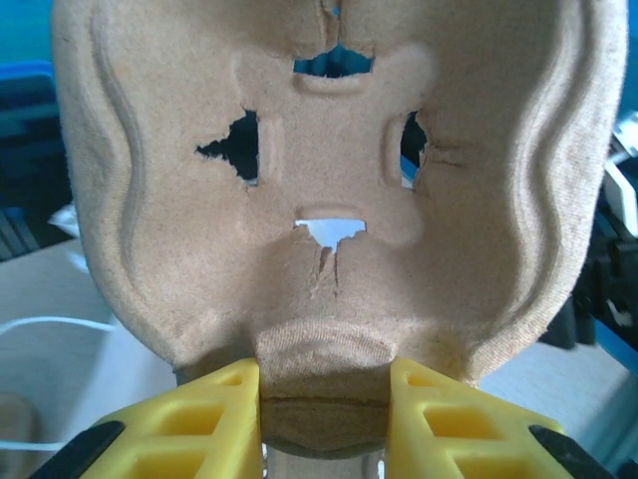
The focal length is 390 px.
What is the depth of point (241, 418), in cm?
6.5
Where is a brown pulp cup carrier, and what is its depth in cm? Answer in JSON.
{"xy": [329, 200], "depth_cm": 11.3}
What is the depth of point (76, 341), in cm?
53.6
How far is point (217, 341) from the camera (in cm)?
9.1
